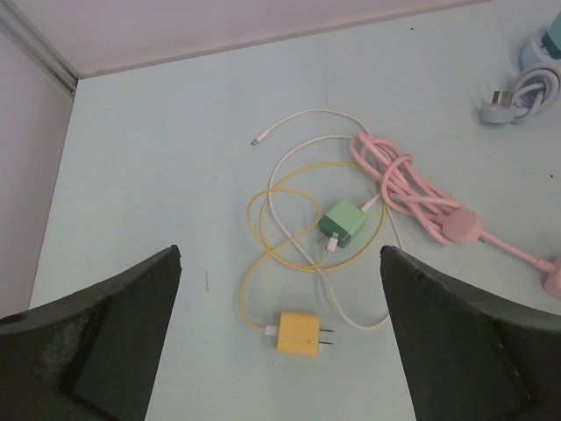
Hey, in this wrist-cam shot, is the green plug at (344, 224) down or up from the yellow plug at (298, 333)?
=> up
gripper needs to avoid the green plug at (344, 224) — move left or right?
=> left
Say right or left: where are the gripper jaws relative to the yellow plug at (298, 333) in the photo?
=> left
